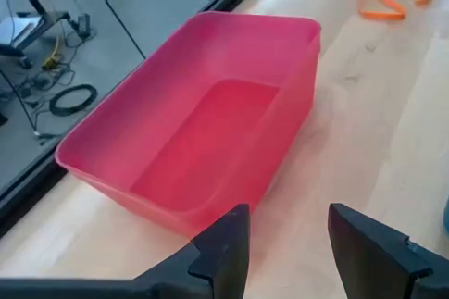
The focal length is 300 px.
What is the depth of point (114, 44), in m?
2.20
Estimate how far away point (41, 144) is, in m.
1.66
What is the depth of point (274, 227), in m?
0.21
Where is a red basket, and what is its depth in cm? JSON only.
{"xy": [194, 130], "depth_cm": 27.9}
